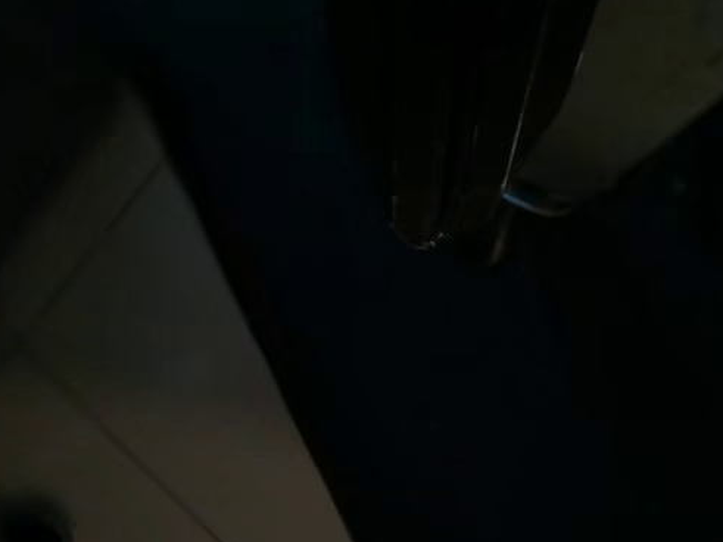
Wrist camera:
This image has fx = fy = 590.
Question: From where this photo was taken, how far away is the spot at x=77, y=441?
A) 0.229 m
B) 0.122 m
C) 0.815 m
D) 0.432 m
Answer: C)

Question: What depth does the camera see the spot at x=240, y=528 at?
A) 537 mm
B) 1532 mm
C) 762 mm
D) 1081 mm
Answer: C)

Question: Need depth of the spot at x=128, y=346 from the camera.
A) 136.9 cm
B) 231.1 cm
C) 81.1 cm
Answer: C)

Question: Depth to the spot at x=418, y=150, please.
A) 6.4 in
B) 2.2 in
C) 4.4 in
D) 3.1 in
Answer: D)

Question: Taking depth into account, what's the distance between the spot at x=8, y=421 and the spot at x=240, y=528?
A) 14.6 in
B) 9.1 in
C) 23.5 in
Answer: A)

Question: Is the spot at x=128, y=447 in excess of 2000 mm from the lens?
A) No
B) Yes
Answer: A)

